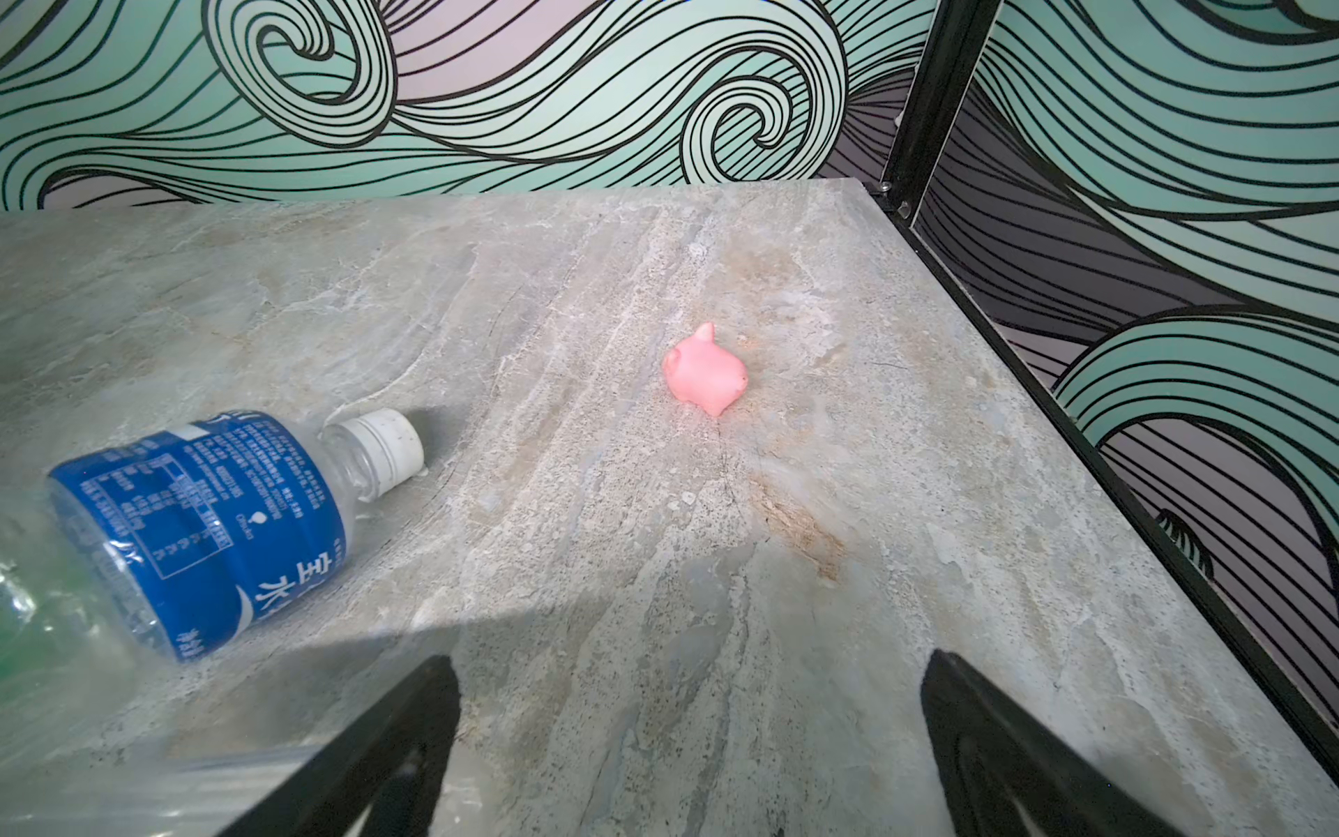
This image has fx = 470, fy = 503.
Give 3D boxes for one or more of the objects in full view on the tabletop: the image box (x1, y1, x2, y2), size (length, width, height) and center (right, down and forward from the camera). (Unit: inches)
- pink pig toy: [663, 322, 748, 417], [1.4, 1.2, 1.1], [0.7, -0.6, 9.2] in

